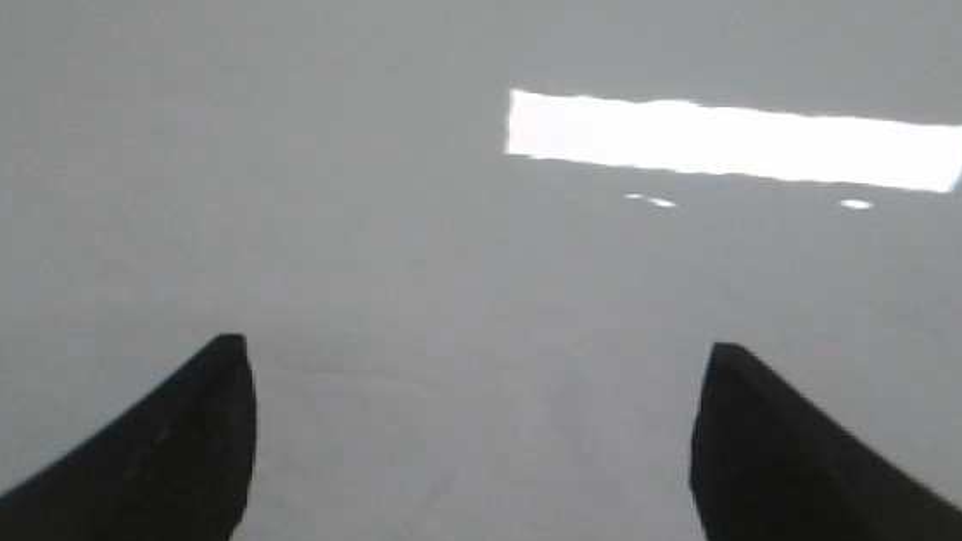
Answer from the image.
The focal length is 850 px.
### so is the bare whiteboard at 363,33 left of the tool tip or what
Yes

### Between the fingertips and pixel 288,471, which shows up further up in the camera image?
The fingertips

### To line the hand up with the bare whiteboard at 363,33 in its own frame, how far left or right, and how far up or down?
Left 1.0 in and up 1.1 in

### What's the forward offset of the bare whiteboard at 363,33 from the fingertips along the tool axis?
Approximately 4.0 in

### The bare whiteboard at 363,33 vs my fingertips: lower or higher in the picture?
Higher

